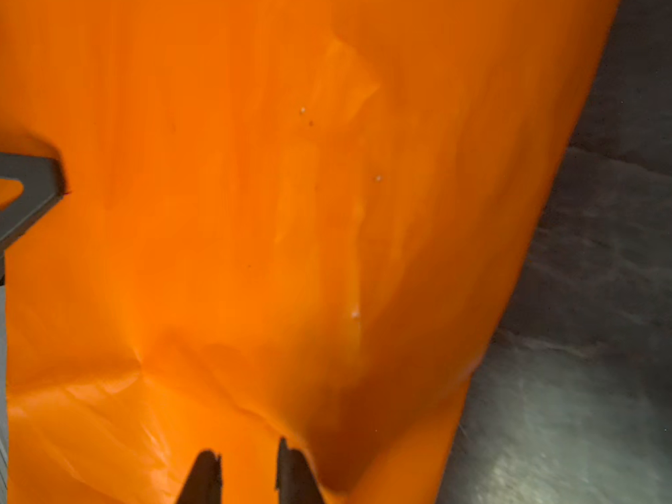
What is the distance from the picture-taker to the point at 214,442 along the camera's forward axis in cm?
11.8

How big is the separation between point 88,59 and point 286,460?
0.422 ft

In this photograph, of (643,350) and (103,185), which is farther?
(103,185)

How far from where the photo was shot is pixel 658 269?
0.105 metres

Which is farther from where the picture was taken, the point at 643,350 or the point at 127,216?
the point at 127,216

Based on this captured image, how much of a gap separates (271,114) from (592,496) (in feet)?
0.348

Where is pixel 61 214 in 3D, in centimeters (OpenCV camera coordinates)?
(-10.6, -1.3, 15.6)

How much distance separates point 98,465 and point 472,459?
0.123 meters

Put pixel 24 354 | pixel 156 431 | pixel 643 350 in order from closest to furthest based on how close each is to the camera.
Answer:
pixel 643 350 → pixel 156 431 → pixel 24 354

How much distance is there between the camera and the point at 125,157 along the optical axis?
13.7 centimetres

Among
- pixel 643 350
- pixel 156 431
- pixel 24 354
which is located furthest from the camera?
pixel 24 354

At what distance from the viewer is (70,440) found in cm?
15.6

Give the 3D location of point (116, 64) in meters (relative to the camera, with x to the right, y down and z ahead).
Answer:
(-0.070, -0.056, 0.129)

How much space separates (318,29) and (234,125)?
3.1cm

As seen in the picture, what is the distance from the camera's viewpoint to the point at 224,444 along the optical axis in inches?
4.58

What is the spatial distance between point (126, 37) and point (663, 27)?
0.421ft

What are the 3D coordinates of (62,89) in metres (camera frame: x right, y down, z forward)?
(-0.099, -0.055, 0.144)

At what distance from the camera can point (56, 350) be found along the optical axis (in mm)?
155

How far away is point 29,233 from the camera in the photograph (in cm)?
16.4

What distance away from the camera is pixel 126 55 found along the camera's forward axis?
0.411ft

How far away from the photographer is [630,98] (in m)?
0.103

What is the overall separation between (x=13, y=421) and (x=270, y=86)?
162mm

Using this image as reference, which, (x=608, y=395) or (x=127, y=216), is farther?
(x=127, y=216)
